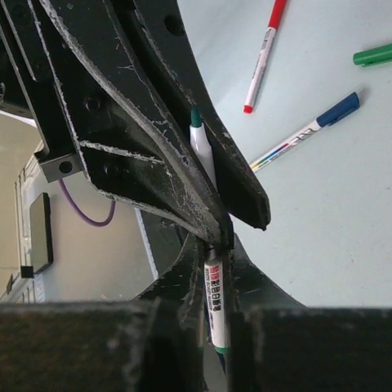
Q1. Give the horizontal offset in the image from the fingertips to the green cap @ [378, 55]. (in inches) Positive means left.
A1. -5.6

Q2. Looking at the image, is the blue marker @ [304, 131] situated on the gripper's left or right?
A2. right

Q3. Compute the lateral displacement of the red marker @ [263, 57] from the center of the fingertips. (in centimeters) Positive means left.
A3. -5.2

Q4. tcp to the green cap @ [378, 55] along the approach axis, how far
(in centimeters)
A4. 21.0

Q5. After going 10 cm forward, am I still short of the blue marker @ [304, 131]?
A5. yes

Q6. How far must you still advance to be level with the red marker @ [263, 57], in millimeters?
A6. 296

